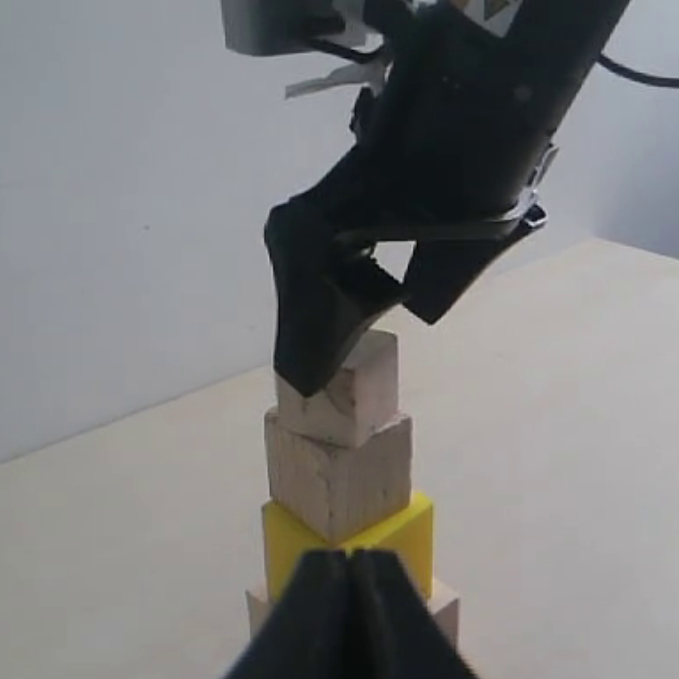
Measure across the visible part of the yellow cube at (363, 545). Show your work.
Actual size ≈ 8.1 cm
Edge pixels: (265, 547), (431, 545)
Size in the image = √((431 - 265)² + (547 - 545)²) = 166 px
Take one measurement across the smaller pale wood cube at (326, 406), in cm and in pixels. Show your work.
Actual size ≈ 5.7 cm
Edge pixels: (285, 428), (397, 371)
Size in the image = √((397 - 285)² + (428 - 371)²) = 126 px
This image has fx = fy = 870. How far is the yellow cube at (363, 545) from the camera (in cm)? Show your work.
Distance = focal length · actual size / size in the image = 870 · 8.1 / 166 = 42.5 cm
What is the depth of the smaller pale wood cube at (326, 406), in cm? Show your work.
Distance = focal length · actual size / size in the image = 870 · 5.7 / 126 = 39.4 cm
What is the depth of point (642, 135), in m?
1.134
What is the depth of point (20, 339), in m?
0.690
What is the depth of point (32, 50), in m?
0.619
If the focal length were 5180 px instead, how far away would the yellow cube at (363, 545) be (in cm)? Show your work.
Distance = focal length · actual size / size in the image = 5180 · 8.1 / 166 = 252.8 cm
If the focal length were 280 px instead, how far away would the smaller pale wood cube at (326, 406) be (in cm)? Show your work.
Distance = focal length · actual size / size in the image = 280 · 5.7 / 126 = 12.7 cm
